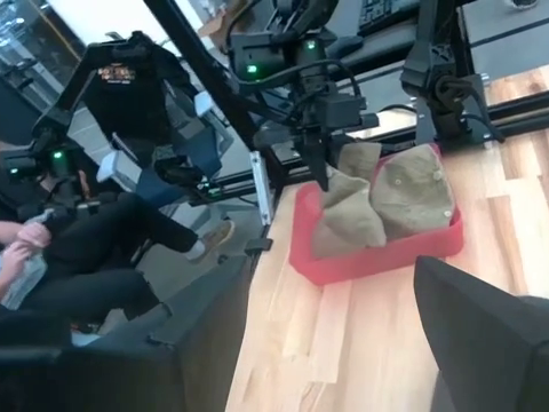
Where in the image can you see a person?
[6,247]

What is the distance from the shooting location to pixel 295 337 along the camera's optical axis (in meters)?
0.552

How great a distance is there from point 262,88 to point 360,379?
0.393 meters

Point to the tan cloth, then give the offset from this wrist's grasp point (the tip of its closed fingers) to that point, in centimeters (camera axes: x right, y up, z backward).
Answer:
(378, 200), offset (13.6, 2.7, -43.4)

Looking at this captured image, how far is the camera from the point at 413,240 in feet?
1.595

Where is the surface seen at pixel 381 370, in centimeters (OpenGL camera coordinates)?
(13.4, -20.6, -45.3)

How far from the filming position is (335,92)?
0.483 metres

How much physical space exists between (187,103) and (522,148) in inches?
66.37

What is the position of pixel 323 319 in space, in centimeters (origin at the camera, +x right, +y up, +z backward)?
(7.3, -16.9, -54.7)

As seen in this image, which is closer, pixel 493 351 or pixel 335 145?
pixel 493 351

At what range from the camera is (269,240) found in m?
0.728

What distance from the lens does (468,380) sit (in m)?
0.077

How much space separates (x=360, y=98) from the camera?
1.498 feet

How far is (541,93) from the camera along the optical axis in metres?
0.604

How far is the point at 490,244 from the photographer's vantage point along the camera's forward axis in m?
0.490

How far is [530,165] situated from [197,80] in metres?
0.578

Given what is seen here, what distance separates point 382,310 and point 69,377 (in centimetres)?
51.7

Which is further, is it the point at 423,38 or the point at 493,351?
the point at 423,38

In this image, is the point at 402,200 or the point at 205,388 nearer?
the point at 205,388
